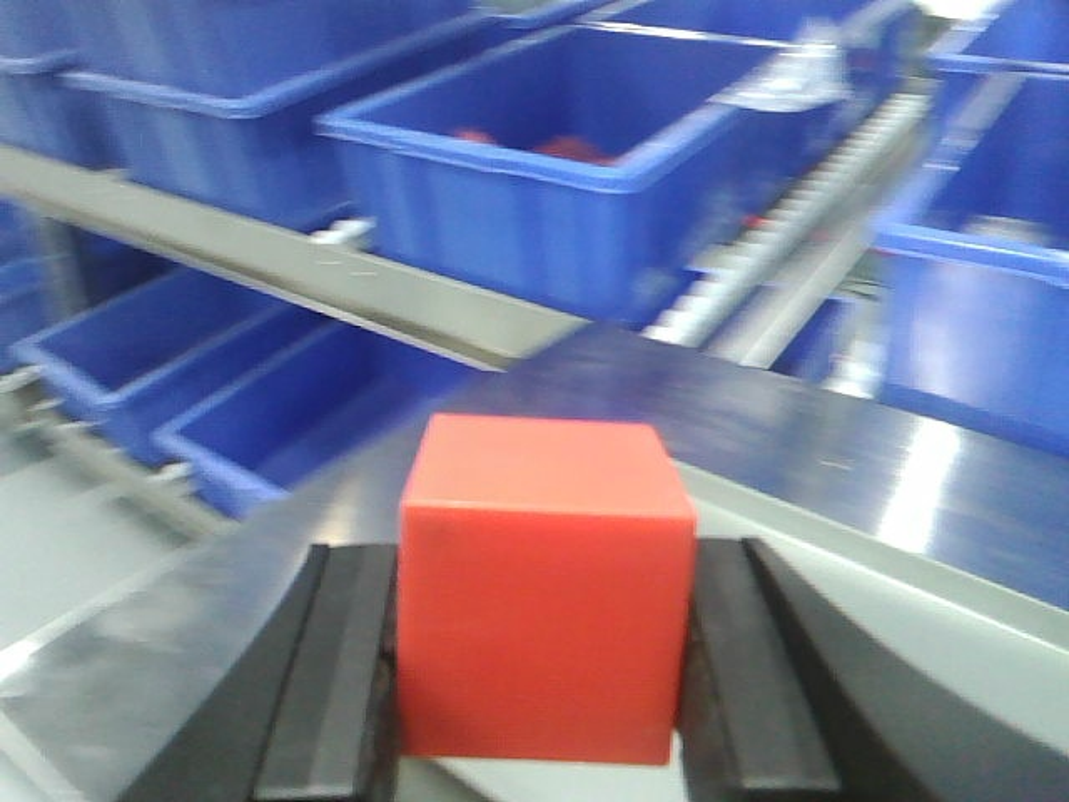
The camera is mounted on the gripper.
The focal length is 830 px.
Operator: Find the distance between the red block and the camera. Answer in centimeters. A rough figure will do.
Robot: About 10 centimeters
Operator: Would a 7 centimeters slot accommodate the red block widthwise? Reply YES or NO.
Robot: YES
